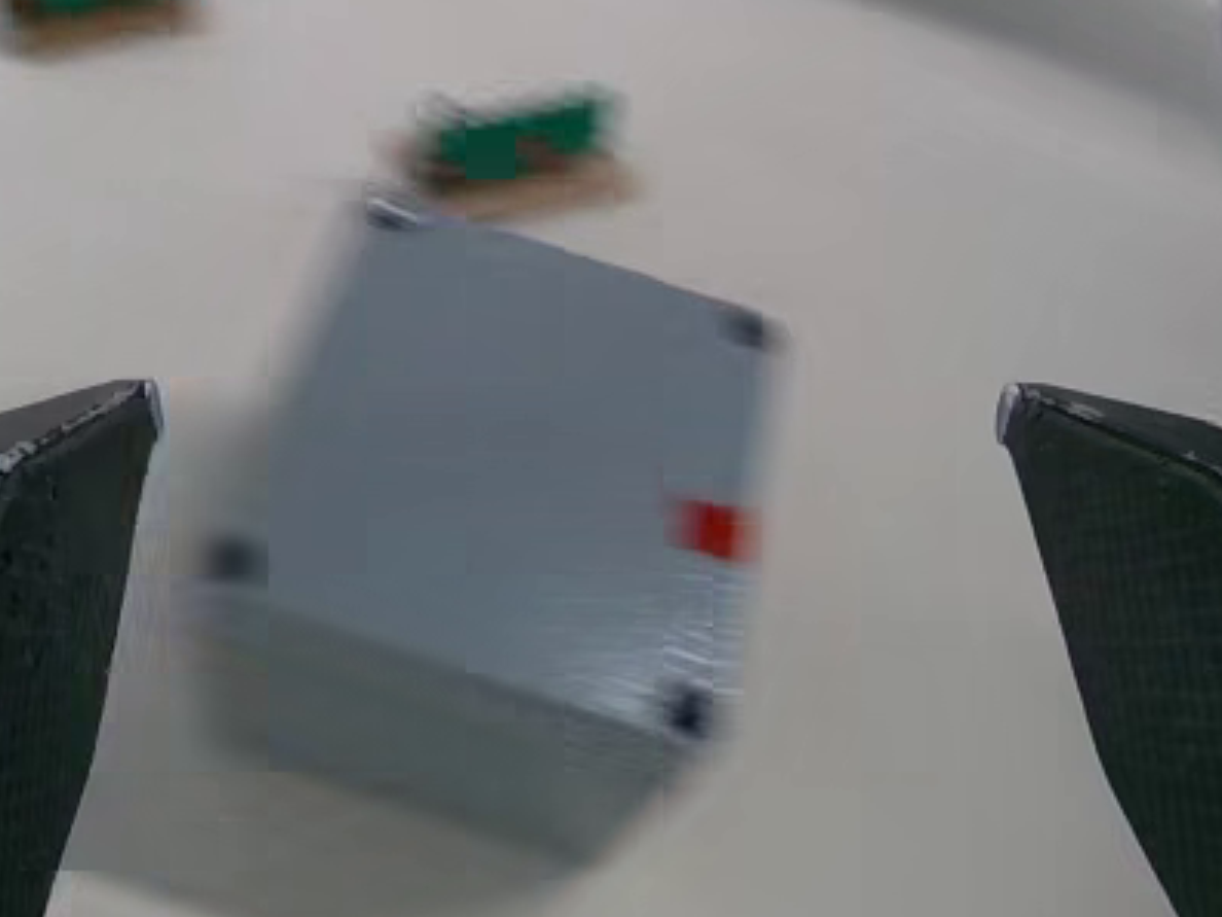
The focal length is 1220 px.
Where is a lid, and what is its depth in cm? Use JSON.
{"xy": [486, 436], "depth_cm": 17.6}
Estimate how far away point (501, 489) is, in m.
0.17
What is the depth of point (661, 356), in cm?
19.0
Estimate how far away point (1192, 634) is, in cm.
7.5
